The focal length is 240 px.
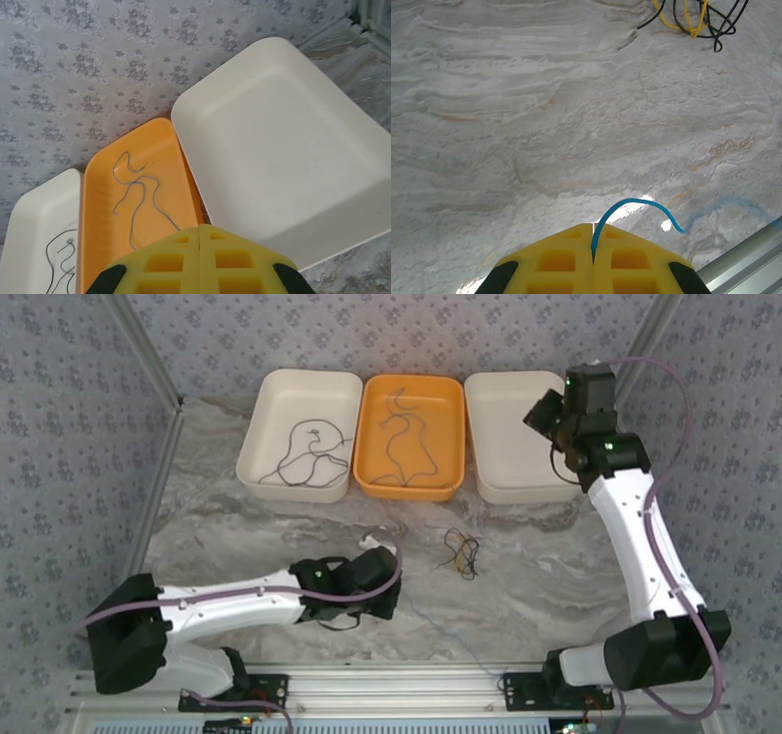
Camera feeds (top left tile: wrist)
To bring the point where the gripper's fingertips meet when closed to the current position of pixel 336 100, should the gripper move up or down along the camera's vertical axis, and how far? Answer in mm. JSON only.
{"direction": "up", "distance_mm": 105}

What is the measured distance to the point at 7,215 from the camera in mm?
674

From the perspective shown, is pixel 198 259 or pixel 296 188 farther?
pixel 296 188

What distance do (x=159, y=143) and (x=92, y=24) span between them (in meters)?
0.267

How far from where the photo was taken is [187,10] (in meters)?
0.388

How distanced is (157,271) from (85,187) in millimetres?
505

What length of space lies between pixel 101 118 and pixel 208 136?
0.753 ft

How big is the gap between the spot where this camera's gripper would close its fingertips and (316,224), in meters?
0.316

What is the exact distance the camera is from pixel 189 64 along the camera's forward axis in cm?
46.9

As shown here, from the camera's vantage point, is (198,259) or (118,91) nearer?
(198,259)

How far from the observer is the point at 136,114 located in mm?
528

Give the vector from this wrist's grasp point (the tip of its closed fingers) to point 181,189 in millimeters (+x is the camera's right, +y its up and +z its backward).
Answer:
(-31, -49, -385)

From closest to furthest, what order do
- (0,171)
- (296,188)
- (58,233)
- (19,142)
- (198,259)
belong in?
(198,259) < (296,188) < (19,142) < (0,171) < (58,233)

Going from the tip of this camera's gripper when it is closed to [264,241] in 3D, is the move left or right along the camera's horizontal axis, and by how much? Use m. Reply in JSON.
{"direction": "right", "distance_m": 0.105}

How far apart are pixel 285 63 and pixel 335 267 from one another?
353 millimetres

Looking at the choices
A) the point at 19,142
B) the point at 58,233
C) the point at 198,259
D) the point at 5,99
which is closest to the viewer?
the point at 198,259

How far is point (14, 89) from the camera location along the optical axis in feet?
1.321

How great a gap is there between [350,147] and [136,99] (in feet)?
1.308

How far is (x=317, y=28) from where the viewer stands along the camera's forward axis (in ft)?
1.612

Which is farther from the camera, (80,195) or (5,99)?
(80,195)

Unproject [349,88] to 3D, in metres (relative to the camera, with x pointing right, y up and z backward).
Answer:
(0.263, 0.100, -0.407)

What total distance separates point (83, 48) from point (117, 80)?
0.080 metres

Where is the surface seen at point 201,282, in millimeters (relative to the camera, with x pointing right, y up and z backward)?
(1, -32, -56)

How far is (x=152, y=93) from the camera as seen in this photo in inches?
19.56

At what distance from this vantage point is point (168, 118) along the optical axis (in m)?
0.564

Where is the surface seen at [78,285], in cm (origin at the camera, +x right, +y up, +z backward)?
(-20.9, -24.4, -41.8)

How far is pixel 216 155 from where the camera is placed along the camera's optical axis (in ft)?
1.556
